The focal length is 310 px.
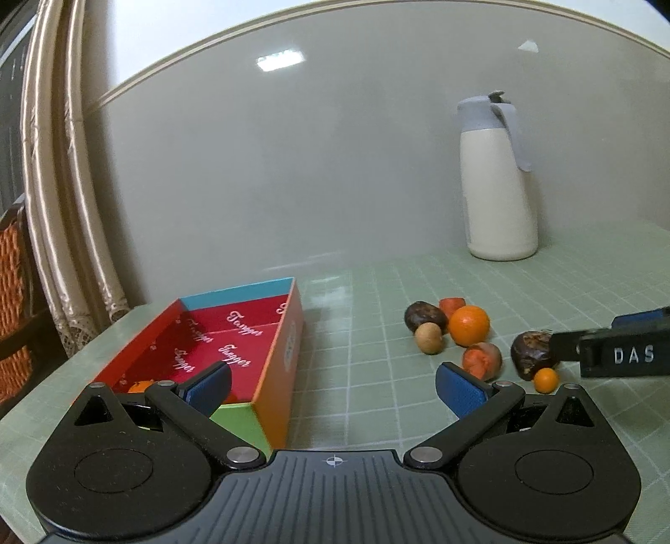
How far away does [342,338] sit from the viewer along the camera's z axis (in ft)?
1.102

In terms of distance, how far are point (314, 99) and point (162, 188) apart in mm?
373

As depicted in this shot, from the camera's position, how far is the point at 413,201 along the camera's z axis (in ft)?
1.812

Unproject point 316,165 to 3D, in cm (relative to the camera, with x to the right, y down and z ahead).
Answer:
(-3.2, -22.7, 54.8)

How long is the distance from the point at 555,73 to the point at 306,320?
27.89 inches

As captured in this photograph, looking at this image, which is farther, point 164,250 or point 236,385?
point 164,250

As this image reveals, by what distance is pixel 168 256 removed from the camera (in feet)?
2.094

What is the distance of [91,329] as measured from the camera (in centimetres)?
56.3

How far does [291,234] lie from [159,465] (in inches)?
22.29

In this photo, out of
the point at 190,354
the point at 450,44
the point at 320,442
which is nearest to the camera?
the point at 320,442

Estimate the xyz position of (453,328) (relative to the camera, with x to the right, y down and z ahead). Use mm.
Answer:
(107, 36, 265)

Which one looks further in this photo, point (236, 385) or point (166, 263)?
point (166, 263)

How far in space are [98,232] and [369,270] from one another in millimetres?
615

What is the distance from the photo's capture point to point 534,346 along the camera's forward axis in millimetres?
200

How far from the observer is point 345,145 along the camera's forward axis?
531mm

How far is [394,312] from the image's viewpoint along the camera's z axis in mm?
367

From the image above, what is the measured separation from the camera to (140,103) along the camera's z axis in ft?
1.716

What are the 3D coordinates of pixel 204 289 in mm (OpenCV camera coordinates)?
(-286, 3, 654)

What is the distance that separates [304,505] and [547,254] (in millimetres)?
531

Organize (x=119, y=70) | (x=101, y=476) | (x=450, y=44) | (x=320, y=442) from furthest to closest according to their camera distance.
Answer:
(x=119, y=70) > (x=450, y=44) > (x=320, y=442) > (x=101, y=476)

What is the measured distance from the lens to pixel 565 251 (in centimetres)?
42.2

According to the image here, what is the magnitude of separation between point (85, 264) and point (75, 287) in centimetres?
6.5

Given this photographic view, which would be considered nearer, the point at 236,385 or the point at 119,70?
the point at 236,385
